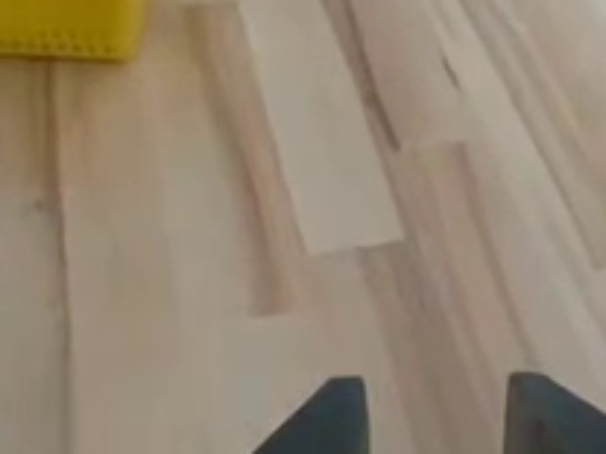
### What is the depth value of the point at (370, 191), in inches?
15.8 inches or so.

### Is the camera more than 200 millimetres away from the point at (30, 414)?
Yes.

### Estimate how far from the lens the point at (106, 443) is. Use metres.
The point at (106, 443) sits about 0.324 metres away.

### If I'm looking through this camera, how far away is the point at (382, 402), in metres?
Roughly 0.332 metres from the viewpoint.

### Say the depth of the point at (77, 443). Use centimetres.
It's roughly 32.4 centimetres from the lens.

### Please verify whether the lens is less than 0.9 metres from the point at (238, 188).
Yes.

